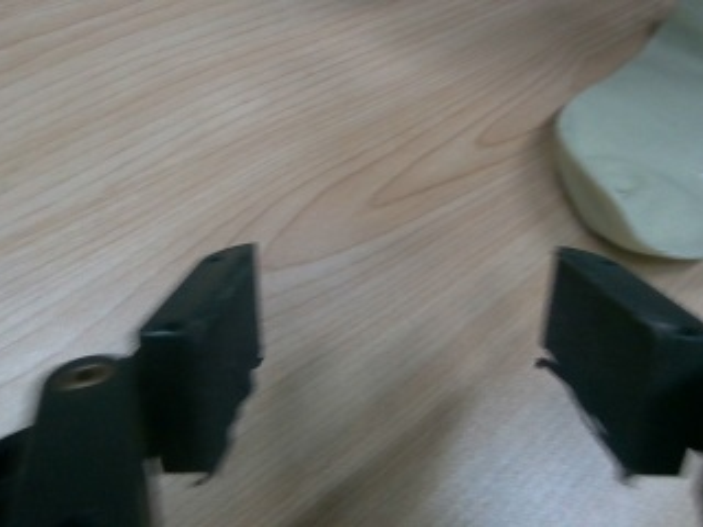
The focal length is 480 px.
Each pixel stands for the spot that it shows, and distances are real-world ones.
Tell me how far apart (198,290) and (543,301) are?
0.10 metres

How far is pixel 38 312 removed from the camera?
119 mm

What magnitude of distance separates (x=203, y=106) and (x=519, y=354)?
127mm

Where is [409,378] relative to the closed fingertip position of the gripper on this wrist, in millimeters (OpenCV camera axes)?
(3, 22, 9)

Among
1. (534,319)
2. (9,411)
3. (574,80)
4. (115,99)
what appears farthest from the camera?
(574,80)

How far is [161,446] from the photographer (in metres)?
0.07

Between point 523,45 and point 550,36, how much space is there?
0.055 feet

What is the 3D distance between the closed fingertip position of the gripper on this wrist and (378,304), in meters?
0.02

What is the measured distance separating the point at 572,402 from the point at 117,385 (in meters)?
0.11

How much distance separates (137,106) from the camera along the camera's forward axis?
15.6cm

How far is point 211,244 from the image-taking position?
0.14 meters

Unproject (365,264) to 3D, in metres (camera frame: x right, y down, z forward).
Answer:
(0.004, 0.000, 0.138)

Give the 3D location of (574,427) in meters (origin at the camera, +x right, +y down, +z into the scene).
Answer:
(0.058, 0.042, 0.122)

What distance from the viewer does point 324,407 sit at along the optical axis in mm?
116

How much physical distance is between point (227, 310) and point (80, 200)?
87 millimetres

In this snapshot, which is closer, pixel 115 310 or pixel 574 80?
pixel 115 310

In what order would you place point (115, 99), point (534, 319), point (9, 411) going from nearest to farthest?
1. point (9, 411)
2. point (534, 319)
3. point (115, 99)

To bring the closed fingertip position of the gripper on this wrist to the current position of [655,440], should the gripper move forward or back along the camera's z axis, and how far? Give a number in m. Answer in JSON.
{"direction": "back", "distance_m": 0.044}

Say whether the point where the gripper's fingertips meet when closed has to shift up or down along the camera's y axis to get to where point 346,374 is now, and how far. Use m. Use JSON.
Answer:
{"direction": "down", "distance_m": 0.021}

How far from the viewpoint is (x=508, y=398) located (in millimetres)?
123

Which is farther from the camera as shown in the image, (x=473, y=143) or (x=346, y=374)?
(x=473, y=143)

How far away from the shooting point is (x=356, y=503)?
106 millimetres

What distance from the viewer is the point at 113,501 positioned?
0.05m

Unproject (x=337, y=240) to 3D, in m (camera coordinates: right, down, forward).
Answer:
(-0.004, -0.007, 0.141)

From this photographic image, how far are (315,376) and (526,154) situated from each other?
10.9cm

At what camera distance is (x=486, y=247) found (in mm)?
146

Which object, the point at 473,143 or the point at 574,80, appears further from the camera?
the point at 574,80
